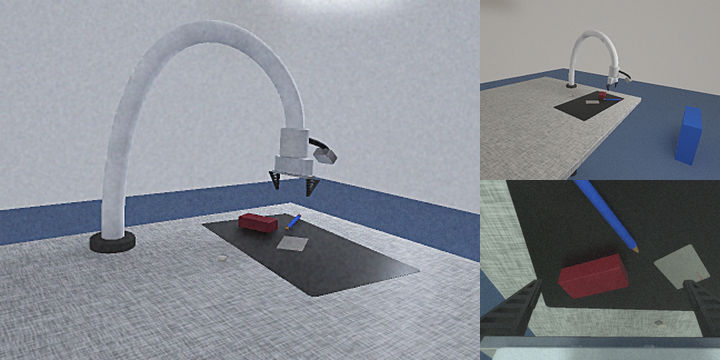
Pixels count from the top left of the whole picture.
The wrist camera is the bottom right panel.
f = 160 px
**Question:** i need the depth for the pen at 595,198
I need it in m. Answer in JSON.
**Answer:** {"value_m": 0.145}

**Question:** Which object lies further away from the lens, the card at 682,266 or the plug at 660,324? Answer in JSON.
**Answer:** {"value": "plug"}

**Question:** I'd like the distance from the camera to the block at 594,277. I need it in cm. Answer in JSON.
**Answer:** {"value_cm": 20.9}

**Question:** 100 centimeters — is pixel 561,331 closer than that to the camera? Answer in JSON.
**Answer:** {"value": true}

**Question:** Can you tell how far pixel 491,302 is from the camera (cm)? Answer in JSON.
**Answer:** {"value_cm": 222.1}

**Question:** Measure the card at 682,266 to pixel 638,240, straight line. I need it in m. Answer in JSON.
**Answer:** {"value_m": 0.084}

